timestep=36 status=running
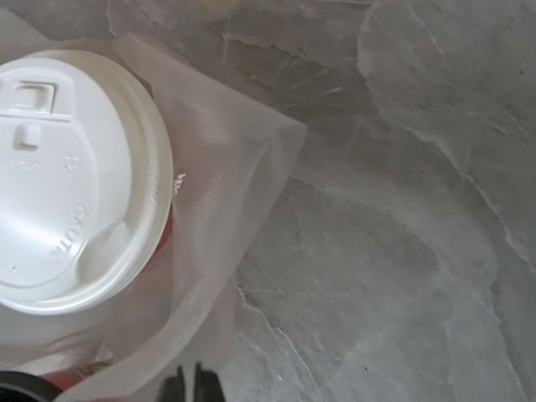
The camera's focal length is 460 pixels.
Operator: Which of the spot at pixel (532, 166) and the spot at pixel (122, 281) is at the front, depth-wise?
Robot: The spot at pixel (122, 281).
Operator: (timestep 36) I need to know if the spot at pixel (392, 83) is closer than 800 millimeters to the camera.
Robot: Yes.
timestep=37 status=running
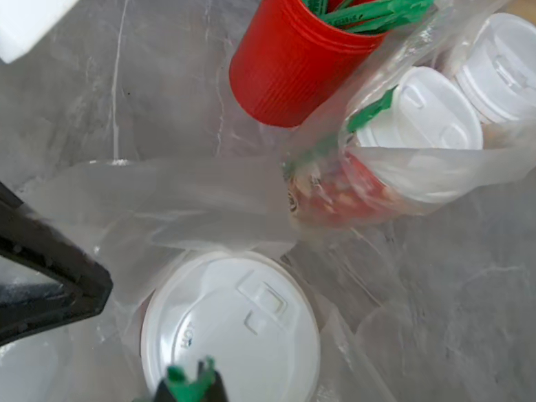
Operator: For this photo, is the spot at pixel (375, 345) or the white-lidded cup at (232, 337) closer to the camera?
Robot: The white-lidded cup at (232, 337).
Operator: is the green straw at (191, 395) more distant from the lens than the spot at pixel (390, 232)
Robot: No.
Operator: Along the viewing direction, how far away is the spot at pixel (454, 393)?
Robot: Approx. 485 millimeters.
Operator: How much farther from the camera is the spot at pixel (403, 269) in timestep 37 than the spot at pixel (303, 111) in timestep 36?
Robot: 171 millimeters.
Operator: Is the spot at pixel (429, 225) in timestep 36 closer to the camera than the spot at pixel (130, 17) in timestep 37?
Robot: Yes.
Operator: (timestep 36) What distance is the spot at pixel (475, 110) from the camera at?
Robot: Approx. 325 millimeters.
